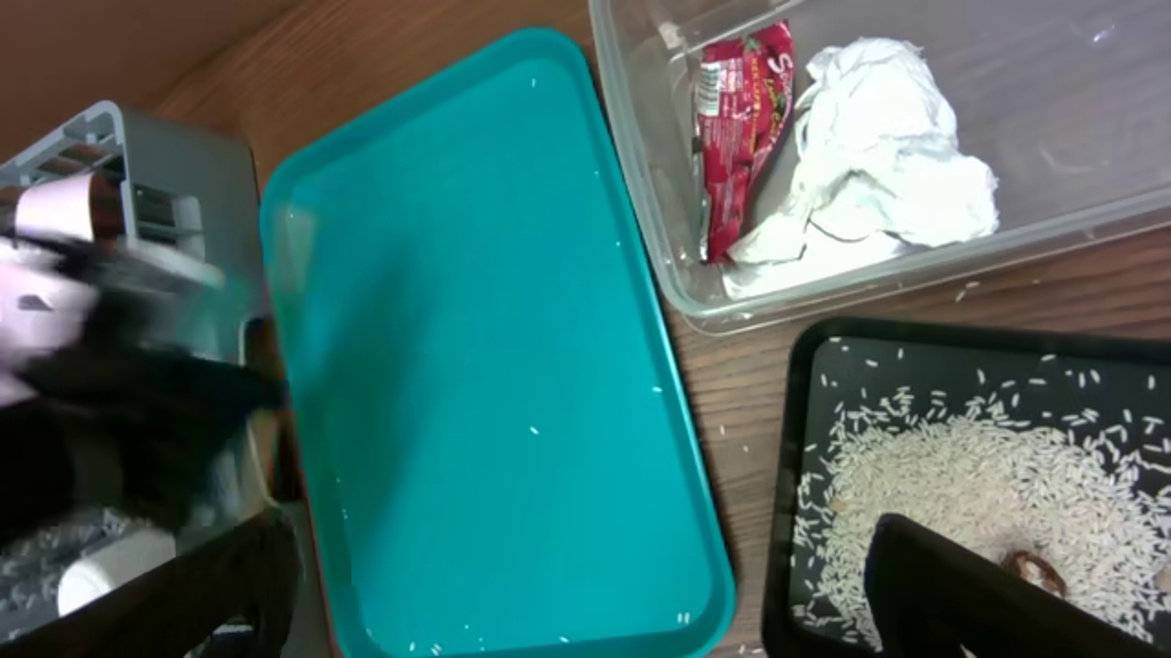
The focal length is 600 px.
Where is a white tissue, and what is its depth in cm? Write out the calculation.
Position in the image: (888, 180)
Opposite edges: (845, 48), (865, 239)
Span in the image = √((865 - 845)² + (239 - 48)²) = 192 px
Real span ≈ 9.6 cm
Depth = focal length × real span / span in the image = 600 × 9.6 / 192 = 30.0 cm
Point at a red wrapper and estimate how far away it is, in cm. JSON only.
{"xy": [745, 66], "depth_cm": 33.2}
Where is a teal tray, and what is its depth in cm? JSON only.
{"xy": [518, 529], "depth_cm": 39.8}
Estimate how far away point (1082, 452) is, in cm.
28.0
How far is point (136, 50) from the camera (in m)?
0.52
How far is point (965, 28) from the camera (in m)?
0.31
